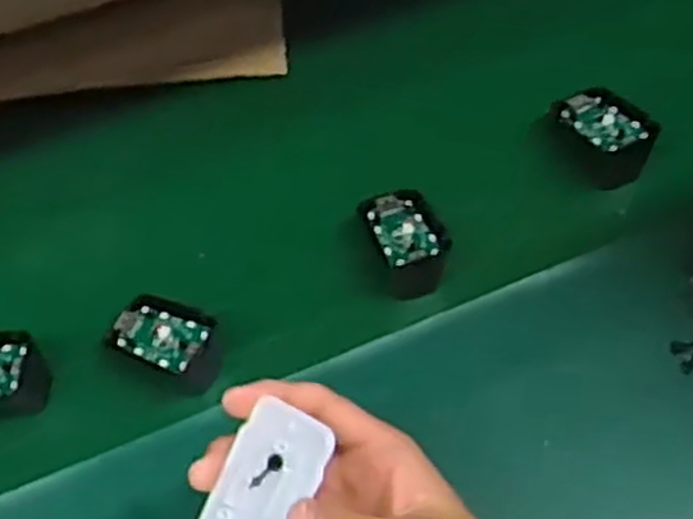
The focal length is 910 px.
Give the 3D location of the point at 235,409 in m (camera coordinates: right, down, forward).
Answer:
(-0.047, 0.063, 0.377)

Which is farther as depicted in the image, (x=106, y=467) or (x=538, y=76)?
(x=538, y=76)

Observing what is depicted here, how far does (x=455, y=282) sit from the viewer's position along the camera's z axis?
1.879 ft

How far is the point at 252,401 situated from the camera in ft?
1.24

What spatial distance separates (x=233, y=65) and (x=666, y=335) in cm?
35.7

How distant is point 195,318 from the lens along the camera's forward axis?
524 millimetres

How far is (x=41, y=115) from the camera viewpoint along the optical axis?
2.199 ft

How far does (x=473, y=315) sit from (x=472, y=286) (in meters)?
0.03

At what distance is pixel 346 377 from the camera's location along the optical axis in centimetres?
53.7

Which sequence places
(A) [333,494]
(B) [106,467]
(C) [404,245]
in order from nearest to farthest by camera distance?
(A) [333,494]
(B) [106,467]
(C) [404,245]

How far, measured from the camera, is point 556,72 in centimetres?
64.7

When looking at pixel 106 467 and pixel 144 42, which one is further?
pixel 144 42

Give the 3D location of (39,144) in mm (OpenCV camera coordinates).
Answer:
(-225, -85, 655)

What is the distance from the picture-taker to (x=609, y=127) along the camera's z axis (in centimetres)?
59.8

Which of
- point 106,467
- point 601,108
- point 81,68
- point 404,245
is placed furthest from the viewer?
point 81,68

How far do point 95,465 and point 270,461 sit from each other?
0.18m

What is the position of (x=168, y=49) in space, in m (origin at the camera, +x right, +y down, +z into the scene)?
(-0.136, -0.160, 0.688)

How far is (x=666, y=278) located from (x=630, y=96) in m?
0.13

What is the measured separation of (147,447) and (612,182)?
1.101 feet

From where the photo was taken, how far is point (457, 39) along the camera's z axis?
2.219ft

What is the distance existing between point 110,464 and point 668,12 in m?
0.49

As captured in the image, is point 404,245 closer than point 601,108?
Yes

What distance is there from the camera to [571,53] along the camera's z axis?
65.3 cm
